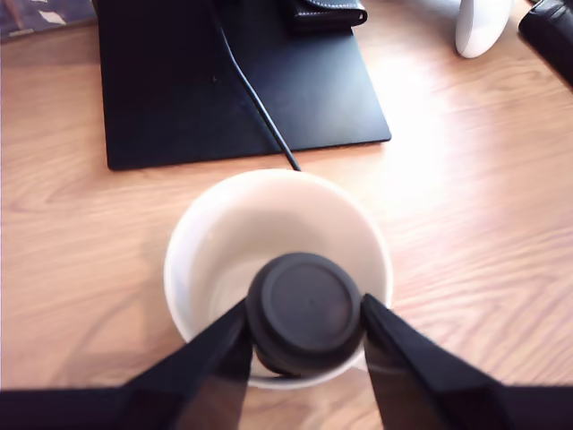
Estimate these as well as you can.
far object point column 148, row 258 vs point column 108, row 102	Point column 108, row 102.
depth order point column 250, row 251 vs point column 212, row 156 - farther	Point column 212, row 156.
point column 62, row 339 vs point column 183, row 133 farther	Point column 183, row 133.
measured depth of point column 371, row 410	0.205 metres.
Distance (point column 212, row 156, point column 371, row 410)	0.170 metres.
